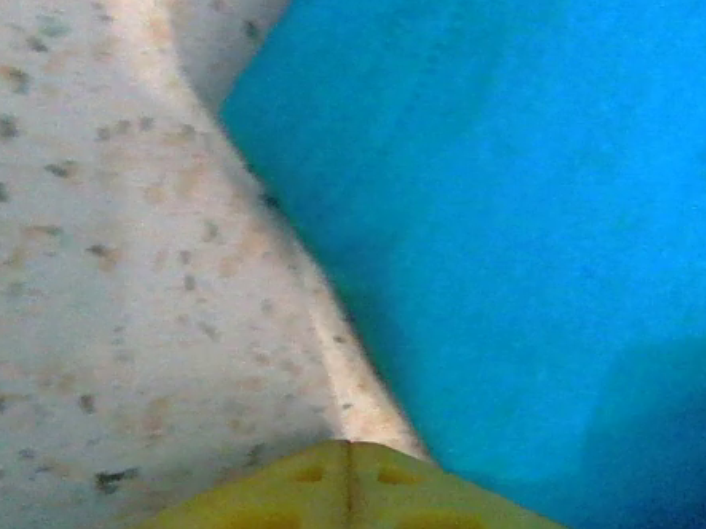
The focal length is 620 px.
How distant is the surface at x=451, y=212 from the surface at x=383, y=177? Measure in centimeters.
1.3

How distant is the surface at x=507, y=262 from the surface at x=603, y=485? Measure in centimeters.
4.5

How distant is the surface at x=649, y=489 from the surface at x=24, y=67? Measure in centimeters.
12.2

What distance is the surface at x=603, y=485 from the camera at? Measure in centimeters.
11.2

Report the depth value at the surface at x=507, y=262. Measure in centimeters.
10.2

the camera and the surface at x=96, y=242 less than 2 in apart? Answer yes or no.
no

